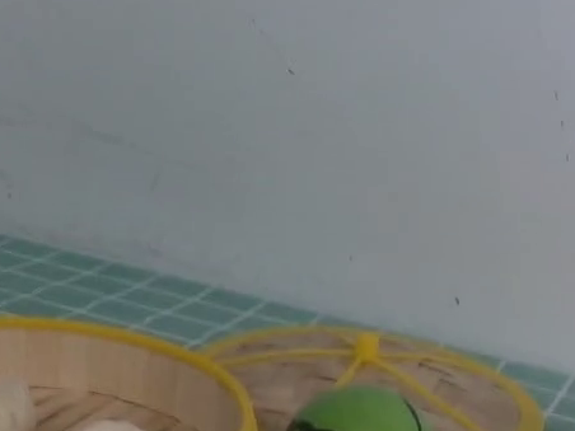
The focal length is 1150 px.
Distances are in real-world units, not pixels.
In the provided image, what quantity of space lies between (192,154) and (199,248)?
7.6 cm

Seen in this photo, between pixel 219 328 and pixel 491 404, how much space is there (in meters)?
0.24

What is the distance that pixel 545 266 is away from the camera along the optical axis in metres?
0.80

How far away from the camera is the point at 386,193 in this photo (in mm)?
839

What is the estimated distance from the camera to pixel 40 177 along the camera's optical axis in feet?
3.17

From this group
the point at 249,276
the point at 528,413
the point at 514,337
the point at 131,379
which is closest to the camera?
the point at 131,379

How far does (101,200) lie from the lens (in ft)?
3.10

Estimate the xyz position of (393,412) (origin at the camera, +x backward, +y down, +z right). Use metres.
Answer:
(-0.537, 0.093, 0.050)

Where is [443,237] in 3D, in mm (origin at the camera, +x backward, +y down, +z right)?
(-829, 16, 112)

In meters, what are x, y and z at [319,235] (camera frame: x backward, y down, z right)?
(-0.872, 0.015, 0.025)

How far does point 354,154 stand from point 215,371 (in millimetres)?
312

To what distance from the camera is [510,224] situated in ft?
2.64

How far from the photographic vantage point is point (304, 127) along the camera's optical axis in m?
0.85

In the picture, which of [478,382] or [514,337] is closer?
[478,382]

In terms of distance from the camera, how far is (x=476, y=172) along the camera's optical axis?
80.5cm

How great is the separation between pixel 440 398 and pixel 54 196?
0.45 m

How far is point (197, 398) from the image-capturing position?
0.58 meters

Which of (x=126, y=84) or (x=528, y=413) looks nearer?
(x=528, y=413)

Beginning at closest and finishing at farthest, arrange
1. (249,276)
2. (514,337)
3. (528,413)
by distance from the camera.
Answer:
(528,413) → (514,337) → (249,276)

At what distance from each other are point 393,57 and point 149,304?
0.842ft

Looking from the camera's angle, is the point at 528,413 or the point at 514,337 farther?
the point at 514,337

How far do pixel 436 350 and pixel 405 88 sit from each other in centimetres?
20.6

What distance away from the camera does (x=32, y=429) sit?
55.4cm
